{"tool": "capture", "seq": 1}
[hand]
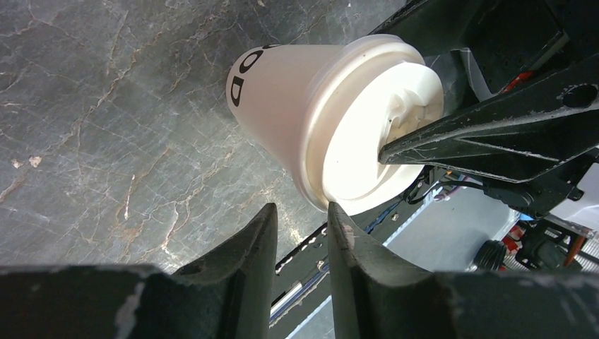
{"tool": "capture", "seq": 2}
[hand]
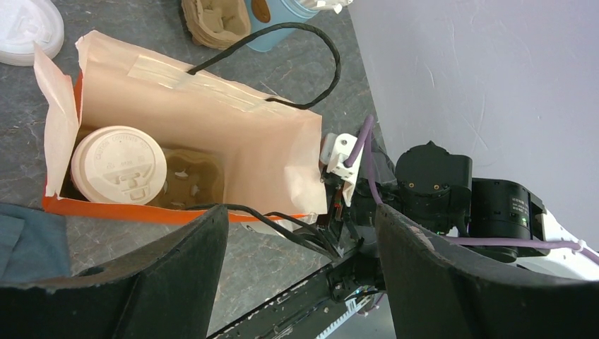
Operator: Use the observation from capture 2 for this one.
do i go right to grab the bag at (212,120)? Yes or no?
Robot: no
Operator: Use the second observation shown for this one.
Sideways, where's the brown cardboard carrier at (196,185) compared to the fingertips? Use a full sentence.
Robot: The lateral shift required before the jaws line up with the brown cardboard carrier at (196,185) is 16.6 centimetres left.
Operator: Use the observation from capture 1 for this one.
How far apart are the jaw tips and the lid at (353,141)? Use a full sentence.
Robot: Measured at the fingertips, my distance to the lid at (353,141) is 4.3 centimetres.
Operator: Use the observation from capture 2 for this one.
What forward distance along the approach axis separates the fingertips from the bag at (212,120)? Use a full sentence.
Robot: The forward distance from the fingertips along the gripper's pointing direction to the bag at (212,120) is 18.7 centimetres.
